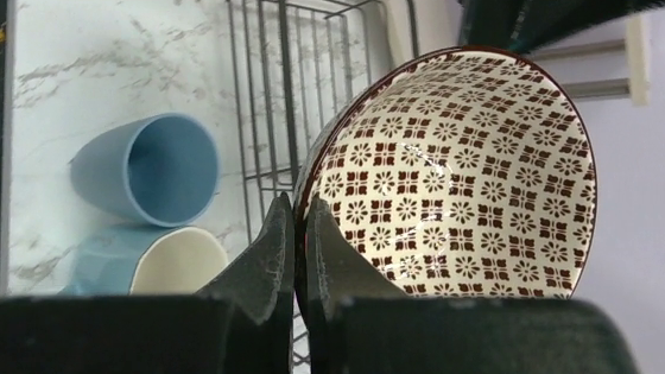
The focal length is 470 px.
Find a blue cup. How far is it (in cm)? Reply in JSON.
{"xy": [149, 170], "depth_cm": 39.0}
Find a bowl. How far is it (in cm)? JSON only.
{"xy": [455, 172], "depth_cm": 19.8}
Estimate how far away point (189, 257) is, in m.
0.35
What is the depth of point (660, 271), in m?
0.65
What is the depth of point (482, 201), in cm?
19.6
